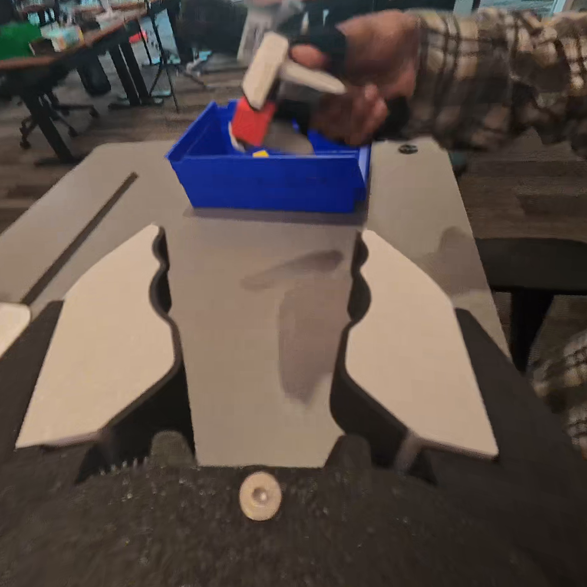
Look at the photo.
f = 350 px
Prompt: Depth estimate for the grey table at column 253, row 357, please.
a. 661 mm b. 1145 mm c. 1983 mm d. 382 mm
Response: d

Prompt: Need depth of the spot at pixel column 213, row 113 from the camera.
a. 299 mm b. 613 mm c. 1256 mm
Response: b

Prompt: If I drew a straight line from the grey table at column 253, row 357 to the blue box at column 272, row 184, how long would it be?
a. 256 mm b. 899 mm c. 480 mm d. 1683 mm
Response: a

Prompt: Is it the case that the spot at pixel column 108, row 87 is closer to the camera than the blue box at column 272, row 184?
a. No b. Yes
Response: a

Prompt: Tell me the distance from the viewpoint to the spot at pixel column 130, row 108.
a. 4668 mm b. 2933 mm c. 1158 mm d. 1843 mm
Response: b

